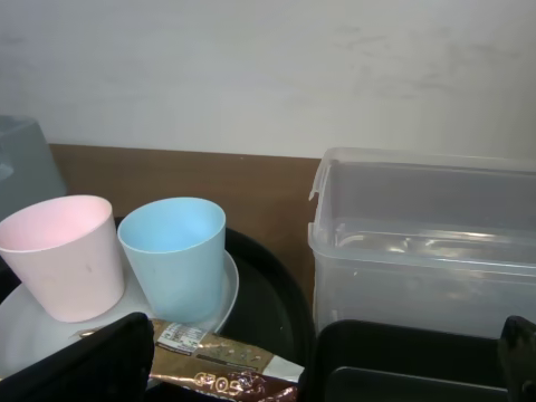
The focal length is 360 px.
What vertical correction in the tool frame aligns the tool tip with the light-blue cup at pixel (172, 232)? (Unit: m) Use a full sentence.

The up/down move of the end effector in its own frame that lines it up with the light-blue cup at pixel (172, 232) is 0.081 m down.

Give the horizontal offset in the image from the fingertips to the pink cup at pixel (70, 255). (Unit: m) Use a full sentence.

Relative to the jaws, the side-to-side position of the pink cup at pixel (70, 255) is 0.177 m to the left.

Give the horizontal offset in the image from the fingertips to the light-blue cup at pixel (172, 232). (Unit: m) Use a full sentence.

Relative to the jaws, the side-to-side position of the light-blue cup at pixel (172, 232) is 0.129 m to the left.

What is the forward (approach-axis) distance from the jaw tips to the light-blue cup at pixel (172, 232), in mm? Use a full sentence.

In the gripper's forward direction, the gap from the tips to the light-blue cup at pixel (172, 232) measures 194 mm.

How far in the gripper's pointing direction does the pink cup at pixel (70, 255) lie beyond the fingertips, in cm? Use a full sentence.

Looking down the gripper's axis, the fingertips are behind the pink cup at pixel (70, 255) by 13.9 cm.

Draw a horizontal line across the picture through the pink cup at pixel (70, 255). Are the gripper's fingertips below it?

Yes.

